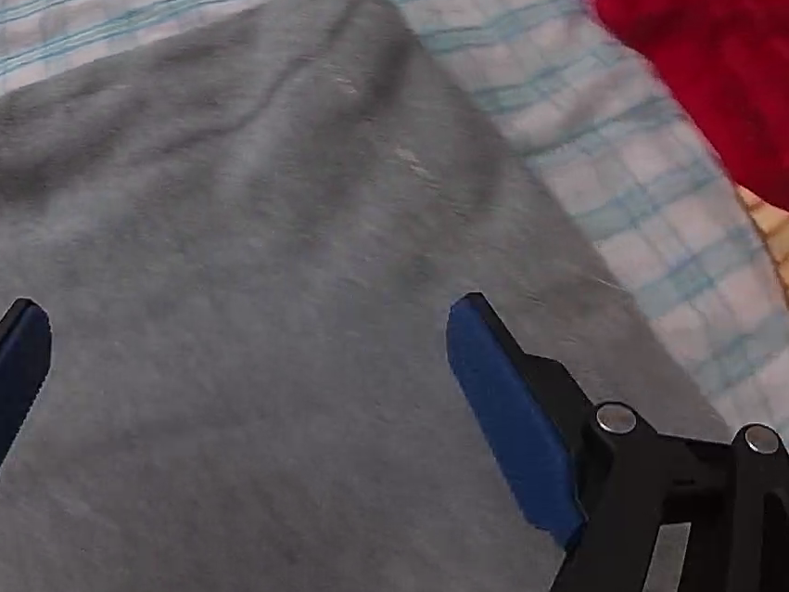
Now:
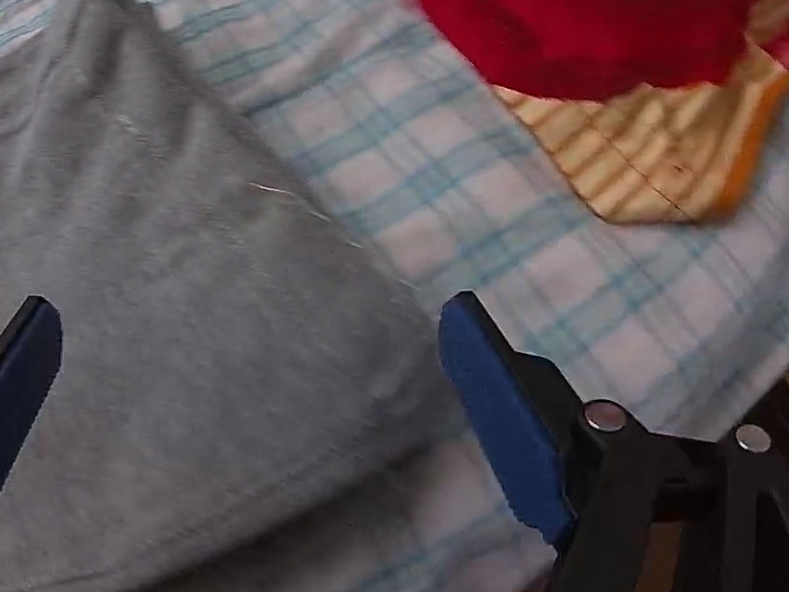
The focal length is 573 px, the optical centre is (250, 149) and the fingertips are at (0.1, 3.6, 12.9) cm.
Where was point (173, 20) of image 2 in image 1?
[405, 29]
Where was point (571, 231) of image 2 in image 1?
out of view
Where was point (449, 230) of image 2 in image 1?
[705, 331]
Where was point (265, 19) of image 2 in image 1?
[509, 52]
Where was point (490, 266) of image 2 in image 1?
[733, 372]
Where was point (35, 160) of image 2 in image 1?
[274, 179]
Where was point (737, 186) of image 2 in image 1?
out of view
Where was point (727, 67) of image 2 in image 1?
out of view
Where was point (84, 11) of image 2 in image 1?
[359, 8]
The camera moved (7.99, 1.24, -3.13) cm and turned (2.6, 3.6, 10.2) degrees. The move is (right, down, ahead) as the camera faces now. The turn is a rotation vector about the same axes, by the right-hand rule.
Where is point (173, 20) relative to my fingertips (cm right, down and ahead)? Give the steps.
In image 1: (405, 29)
Lens distortion: small
Corrected for the turn = (405, 29) rotated by (-2.6, -3.6, -10.2) degrees = (345, 35)
Shift in x = 345 - 173 = 172 px
Pixels from centre = 345 - 250 = 95 px
Depth = (focal length * move right - pixels from centre * move ahead) / shift = (573 * 7.99 - 95 * (-3.13)) / 172 = (4578.27 - (-297.35)) / 172 = 4875.62 / 172 = 28.3 cm
Right of the camera = (x - centre x) * depth / focal length = (173 - 250) * 28.3 / 573 = -3.8 cm
Down from the camera = (y - centre y) * depth / focal length = (20 - 149) * 28.3 / 573 = -6.4 cm
Offset = (right, down, depth) - fingertips = (-3.8, -6.4, 28.3) - (0.1, 3.6, 12.9) = (-3.9, -10.0, 15.4) cm
If I closed now, would that point be between the fingertips? no
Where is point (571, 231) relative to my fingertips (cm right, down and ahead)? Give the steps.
In image 1: out of view, so can't triangulate
Depth by eye: about 15.5 cm
Right of the camera: about 9.9 cm
Down from the camera: about 2.5 cm
Offset = (right, down, depth) - fingertips = (9.9, 2.5, 15.5) - (0.1, 3.6, 12.9) = (9.8, -1.1, 2.6) cm
If I closed now, would that point be between the fingertips? no
